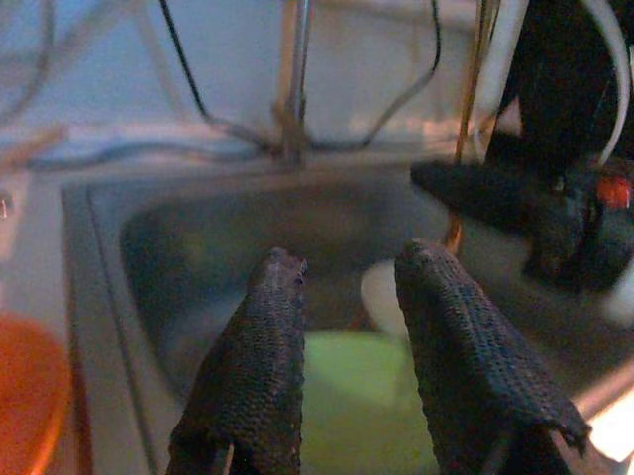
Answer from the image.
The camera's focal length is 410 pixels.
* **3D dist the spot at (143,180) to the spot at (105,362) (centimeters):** 26
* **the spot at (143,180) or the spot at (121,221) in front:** spot at (121,221)
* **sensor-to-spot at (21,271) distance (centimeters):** 26
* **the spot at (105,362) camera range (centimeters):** 20
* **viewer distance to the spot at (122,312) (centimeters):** 24
